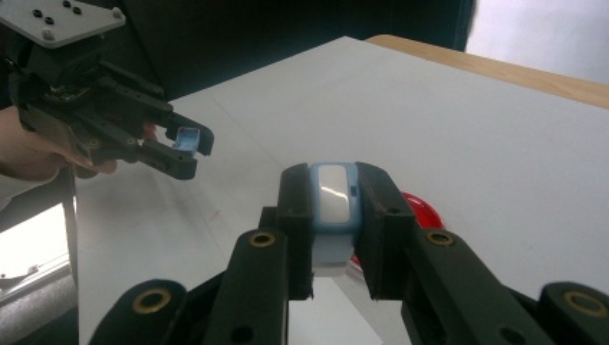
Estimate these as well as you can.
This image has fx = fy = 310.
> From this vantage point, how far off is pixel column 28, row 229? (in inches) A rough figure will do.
51 in
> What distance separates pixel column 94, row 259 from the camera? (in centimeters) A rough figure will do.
27 cm
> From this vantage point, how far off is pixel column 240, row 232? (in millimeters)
264 mm
